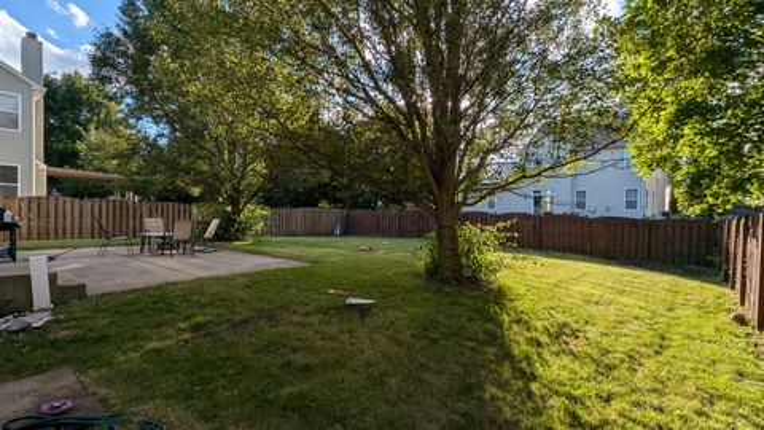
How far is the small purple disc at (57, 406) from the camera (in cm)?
276.3
